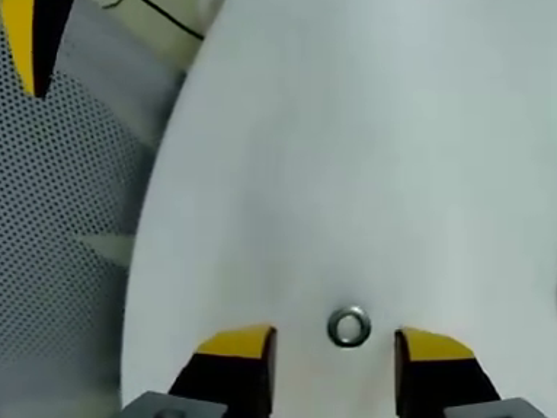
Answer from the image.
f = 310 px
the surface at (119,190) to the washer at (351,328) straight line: 14.5 cm
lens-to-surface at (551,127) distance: 13.1 cm
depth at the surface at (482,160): 13.4 cm
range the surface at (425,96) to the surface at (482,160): 4.8 cm
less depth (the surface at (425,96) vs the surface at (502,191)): the surface at (502,191)
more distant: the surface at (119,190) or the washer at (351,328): the surface at (119,190)
